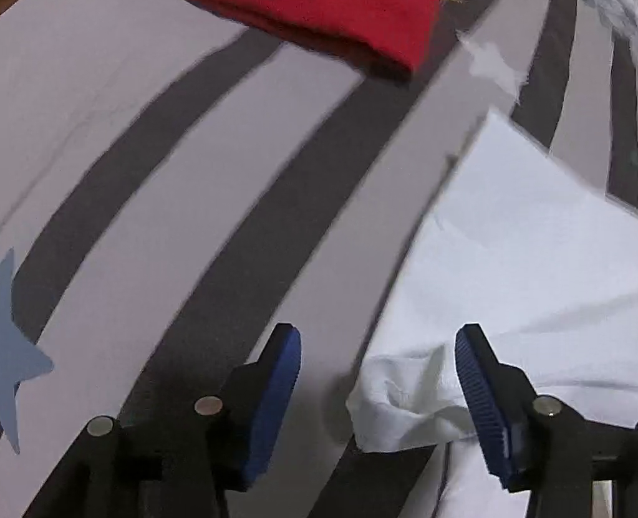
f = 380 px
[request] Let me know whether the spot at pixel (70, 139) is farther from the camera than 40 cm. Reply YES or NO.
[reply] NO
[request] Can you tell me whether the spot at pixel (291, 454) or the spot at pixel (196, 172) is closer to the camera?
[reply] the spot at pixel (291, 454)
[request] Quick sanity check: the spot at pixel (300, 439) more than 30 cm out from the camera? Reply YES or NO.
[reply] NO
[request] I need the actual distance from the spot at pixel (291, 454) to the spot at pixel (196, 172), not the on-screen one. No need to be exact.
[reply] 15 cm
[request] Determine the additional camera distance of the spot at pixel (444, 16) over the spot at pixel (138, 376). No need to be exact.
[reply] 10 cm
